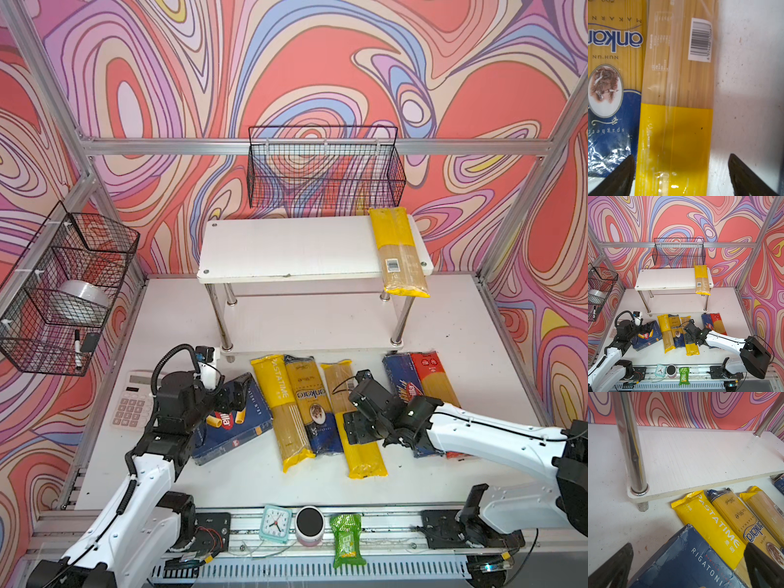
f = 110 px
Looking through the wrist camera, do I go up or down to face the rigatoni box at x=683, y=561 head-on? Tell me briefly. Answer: The gripper should go down.
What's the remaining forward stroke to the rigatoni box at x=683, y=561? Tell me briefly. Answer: 29 mm along the approach axis.
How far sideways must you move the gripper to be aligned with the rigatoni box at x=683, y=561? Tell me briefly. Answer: Maybe 6 mm left.
